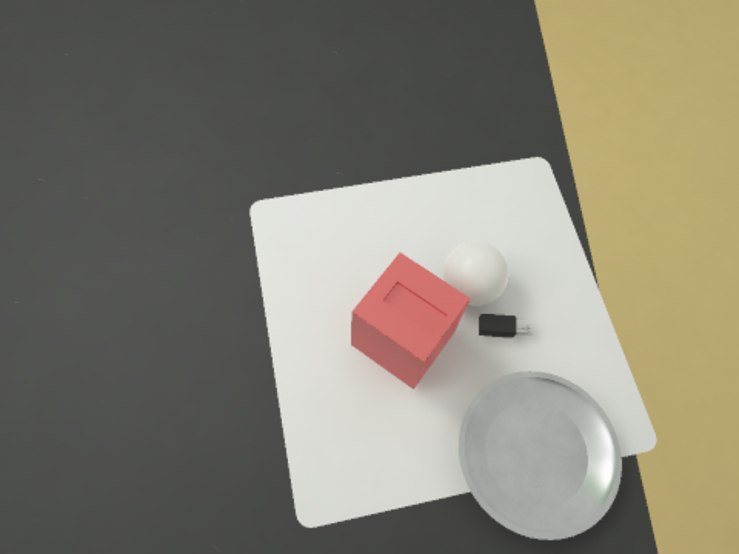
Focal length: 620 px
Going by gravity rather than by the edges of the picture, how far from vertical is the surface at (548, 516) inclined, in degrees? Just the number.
66
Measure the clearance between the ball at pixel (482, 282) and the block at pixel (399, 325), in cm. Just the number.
1.9
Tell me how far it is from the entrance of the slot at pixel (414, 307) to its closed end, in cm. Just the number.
0.3
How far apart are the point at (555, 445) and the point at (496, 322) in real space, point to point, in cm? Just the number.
11.2
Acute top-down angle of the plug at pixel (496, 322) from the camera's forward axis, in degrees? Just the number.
89
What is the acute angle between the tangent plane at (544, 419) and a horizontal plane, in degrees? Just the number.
0
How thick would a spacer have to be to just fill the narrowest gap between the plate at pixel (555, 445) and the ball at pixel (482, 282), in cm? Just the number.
6.3
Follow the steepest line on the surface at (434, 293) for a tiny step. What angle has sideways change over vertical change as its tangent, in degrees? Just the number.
89
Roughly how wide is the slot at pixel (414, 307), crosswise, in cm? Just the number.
2.0
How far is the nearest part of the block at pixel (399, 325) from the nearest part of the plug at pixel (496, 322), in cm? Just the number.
2.2
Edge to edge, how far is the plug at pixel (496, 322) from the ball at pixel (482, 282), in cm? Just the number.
0.8
